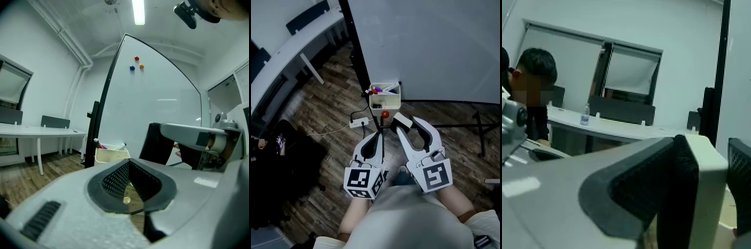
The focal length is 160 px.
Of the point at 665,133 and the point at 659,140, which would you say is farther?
the point at 665,133

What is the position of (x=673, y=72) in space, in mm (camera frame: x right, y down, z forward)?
(595, -680, 2049)

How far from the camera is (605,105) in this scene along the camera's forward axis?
2.109 m

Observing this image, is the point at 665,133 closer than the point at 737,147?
No

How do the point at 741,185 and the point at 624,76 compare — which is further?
the point at 624,76

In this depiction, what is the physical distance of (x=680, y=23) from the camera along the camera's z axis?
1.879 metres

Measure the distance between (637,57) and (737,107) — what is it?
2.183 meters

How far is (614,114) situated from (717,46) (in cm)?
171.2

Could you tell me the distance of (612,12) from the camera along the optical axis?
1.978 m

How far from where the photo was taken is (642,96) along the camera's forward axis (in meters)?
2.394

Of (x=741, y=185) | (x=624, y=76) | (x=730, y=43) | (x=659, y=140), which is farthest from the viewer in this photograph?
(x=624, y=76)

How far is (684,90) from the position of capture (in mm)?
2080

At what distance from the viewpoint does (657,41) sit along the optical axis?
198.8 cm

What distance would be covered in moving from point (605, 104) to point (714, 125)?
1.867 meters

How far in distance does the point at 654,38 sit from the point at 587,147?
1.769m

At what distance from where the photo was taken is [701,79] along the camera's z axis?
2.016 m

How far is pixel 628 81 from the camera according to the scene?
2.359m

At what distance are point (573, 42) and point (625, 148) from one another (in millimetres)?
2485

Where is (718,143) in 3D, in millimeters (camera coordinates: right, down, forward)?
(175, 49, 301)

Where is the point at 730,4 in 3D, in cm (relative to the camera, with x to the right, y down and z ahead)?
(22.0, -27.0, 24.7)

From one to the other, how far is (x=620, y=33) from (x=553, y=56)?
3.221 feet

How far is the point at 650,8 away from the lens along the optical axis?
1.891 metres

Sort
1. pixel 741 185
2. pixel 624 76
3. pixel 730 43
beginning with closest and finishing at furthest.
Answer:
pixel 741 185, pixel 730 43, pixel 624 76
